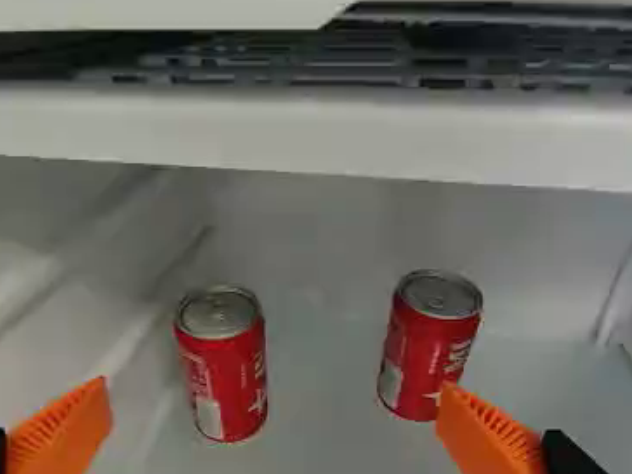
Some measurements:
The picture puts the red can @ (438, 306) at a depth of 27 cm.
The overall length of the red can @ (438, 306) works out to 11 cm.
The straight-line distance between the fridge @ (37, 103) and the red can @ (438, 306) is 24 cm.
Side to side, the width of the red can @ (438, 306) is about 5 cm.
